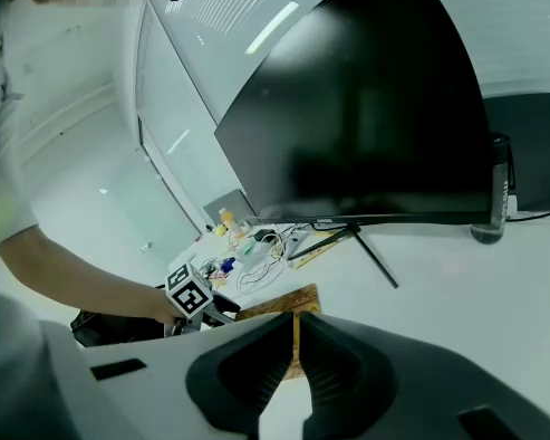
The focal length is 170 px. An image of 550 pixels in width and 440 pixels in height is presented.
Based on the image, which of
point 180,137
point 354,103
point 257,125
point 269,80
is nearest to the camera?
point 354,103

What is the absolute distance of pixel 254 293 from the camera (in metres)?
0.47

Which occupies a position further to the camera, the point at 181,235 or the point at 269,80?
the point at 181,235

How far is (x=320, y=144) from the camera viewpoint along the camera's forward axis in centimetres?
28.4

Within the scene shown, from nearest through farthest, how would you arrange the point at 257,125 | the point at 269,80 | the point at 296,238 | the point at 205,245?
the point at 269,80 < the point at 257,125 < the point at 296,238 < the point at 205,245

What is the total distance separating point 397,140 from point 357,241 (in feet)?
0.97

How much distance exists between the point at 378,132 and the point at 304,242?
0.42 metres

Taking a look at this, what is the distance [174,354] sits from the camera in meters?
0.05

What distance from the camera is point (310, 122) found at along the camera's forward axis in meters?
0.27

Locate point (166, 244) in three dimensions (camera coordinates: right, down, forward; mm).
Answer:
(-1789, 366, 2579)

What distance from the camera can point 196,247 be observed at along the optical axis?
1456 mm

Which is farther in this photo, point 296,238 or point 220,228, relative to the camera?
point 220,228

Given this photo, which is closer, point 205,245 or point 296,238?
point 296,238

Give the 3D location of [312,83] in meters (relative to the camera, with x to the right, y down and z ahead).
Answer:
(0.053, -0.219, 0.226)

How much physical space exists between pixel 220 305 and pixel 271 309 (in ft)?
0.42

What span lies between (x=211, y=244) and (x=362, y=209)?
1.18m

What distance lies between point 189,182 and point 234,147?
1.21 metres

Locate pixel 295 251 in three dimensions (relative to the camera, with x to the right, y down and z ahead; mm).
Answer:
(65, 105, 546)

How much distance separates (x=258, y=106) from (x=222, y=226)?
109.4cm

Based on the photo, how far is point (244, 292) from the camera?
50.5 centimetres

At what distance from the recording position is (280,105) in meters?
0.30

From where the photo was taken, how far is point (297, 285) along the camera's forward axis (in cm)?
40.7

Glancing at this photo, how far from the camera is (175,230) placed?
2649 millimetres
